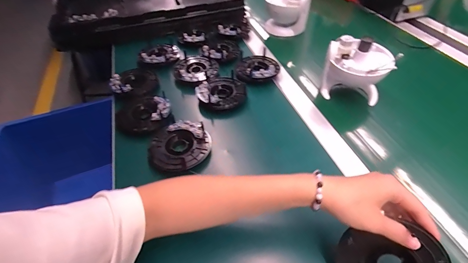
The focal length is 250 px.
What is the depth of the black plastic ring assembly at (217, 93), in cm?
52.3
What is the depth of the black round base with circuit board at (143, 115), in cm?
48.4
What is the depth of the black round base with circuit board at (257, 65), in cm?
57.7
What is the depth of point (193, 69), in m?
0.569
